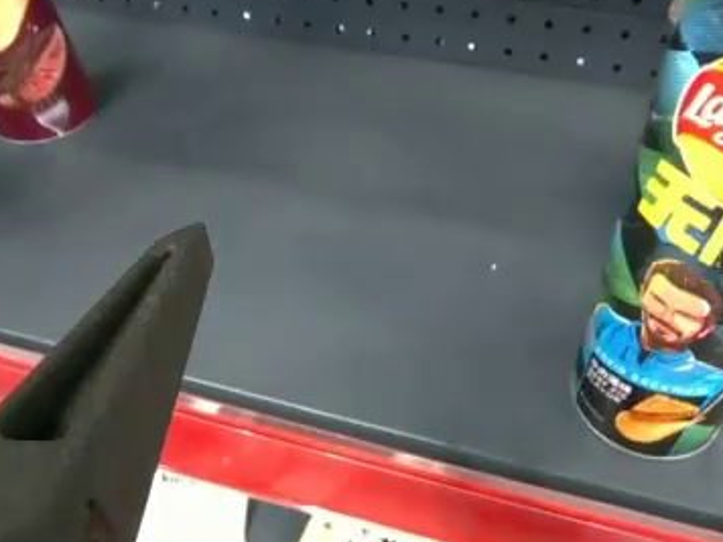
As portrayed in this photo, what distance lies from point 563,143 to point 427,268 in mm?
138

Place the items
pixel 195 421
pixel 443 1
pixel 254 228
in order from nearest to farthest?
pixel 195 421 < pixel 254 228 < pixel 443 1

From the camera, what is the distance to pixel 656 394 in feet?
0.751

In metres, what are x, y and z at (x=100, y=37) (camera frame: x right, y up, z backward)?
(-0.194, 0.174, -0.510)

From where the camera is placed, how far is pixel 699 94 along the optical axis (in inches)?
6.26

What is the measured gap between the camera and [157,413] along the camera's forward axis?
10.5 cm

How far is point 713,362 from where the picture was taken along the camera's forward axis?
209 mm

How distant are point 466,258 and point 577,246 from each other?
0.060 meters

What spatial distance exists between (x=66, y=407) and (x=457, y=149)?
0.343m

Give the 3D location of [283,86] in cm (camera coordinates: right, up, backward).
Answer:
(-5.3, 12.6, -45.9)

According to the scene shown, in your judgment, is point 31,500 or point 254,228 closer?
point 31,500

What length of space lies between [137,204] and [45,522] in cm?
32.8

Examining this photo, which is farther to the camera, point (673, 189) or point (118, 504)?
point (673, 189)

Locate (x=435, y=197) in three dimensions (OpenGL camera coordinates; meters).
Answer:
(0.042, 0.041, -0.373)

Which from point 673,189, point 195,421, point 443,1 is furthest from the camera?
point 443,1

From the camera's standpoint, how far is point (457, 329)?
30.9cm

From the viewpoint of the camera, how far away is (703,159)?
0.545 feet

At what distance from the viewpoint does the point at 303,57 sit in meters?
0.484

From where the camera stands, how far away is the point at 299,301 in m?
0.326

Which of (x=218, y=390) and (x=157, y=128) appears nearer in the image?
(x=218, y=390)

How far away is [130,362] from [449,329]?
22.7 centimetres

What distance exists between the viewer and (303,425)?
0.932ft

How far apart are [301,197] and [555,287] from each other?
0.148 metres
